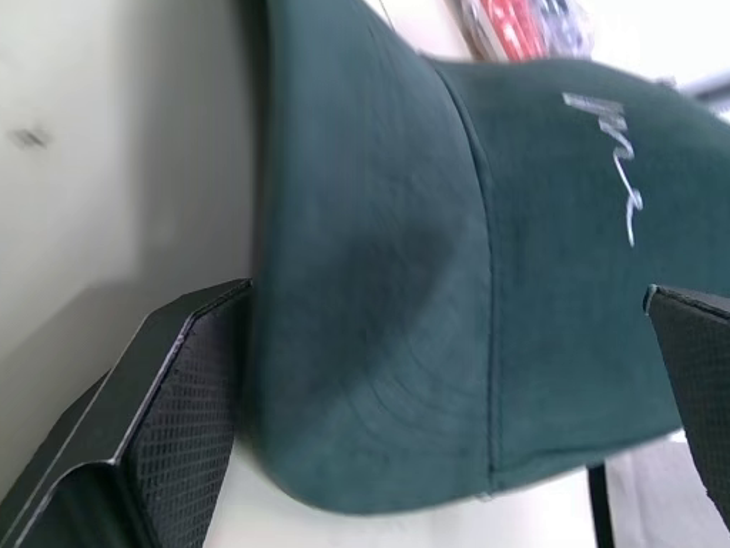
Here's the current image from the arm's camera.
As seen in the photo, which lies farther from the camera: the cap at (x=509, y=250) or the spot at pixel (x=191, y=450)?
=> the cap at (x=509, y=250)
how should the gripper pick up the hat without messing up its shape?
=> grip it gently by the brim and avoid squashing the soft crown.
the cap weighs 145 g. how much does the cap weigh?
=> 145 g
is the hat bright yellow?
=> no, it's dark green.
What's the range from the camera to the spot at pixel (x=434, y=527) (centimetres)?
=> 16.8 centimeters
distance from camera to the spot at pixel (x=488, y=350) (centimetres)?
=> 14.3 centimeters
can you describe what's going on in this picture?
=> a dark green cap with light stitched lettering is seen up close between two black textured gripper fingers. it's over a pale surface, with something red in clear-looking wrapping near the top edge. the image is a bit blurry and there's a soft shadow on the left.
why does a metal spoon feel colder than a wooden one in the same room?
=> metal conducts heat away from your hand faster than wood does.
